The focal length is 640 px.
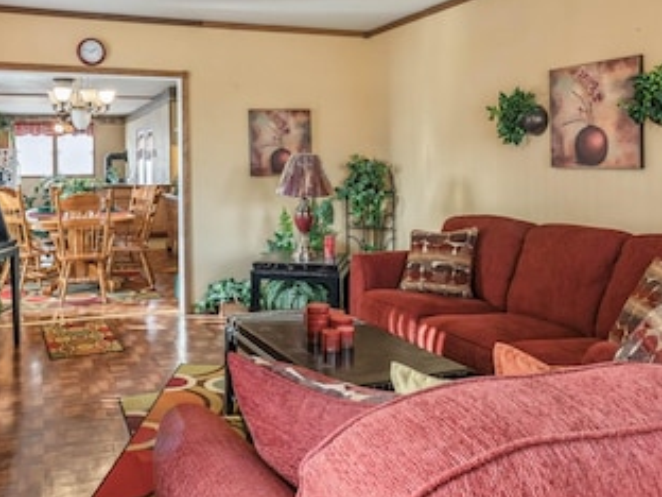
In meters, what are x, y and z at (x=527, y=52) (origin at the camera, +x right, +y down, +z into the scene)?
(1.22, -1.25, 4.06)

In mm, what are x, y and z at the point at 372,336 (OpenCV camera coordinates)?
(168, 378, 2934)

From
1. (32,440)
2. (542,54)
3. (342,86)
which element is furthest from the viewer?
(342,86)

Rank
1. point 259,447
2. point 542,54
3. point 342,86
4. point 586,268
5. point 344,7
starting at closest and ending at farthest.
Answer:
point 259,447, point 586,268, point 542,54, point 344,7, point 342,86

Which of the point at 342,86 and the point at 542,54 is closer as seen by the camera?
the point at 542,54

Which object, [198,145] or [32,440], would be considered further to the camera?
[198,145]

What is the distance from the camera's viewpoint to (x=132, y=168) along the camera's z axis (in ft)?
35.0

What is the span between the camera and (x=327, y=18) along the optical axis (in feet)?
16.7

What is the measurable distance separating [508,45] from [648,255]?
5.88 feet

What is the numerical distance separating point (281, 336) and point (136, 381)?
3.82ft

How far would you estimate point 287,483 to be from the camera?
1124mm

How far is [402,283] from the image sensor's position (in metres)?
4.01

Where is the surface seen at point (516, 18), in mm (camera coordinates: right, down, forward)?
(1179, -1490, 4113)

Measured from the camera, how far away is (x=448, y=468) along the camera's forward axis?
0.69m

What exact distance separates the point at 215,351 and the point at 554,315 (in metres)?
2.07

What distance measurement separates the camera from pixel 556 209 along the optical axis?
402cm

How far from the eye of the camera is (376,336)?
2.93 meters

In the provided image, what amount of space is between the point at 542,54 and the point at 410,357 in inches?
91.3

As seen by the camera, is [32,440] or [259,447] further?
[32,440]

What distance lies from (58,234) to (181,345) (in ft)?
6.18

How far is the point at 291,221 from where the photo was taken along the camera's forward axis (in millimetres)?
5221

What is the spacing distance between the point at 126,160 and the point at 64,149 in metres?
1.10

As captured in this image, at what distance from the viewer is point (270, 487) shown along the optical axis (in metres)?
1.09
